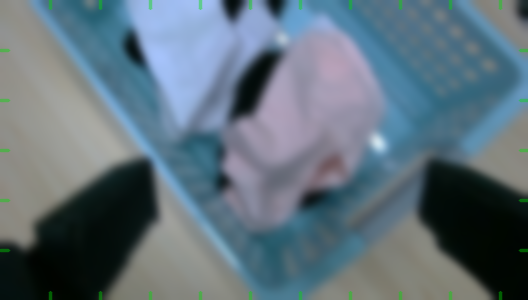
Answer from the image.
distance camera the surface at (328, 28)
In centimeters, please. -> approximately 23.8 cm
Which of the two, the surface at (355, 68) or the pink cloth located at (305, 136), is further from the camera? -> the surface at (355, 68)
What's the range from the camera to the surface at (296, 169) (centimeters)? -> approximately 20.0 cm
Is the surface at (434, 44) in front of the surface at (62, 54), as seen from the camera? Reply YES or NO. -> YES
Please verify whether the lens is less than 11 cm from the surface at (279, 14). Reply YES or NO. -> NO
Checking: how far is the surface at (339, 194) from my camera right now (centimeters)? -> approximately 23.1 cm
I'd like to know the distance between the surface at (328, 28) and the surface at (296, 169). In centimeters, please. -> approximately 13.1 cm
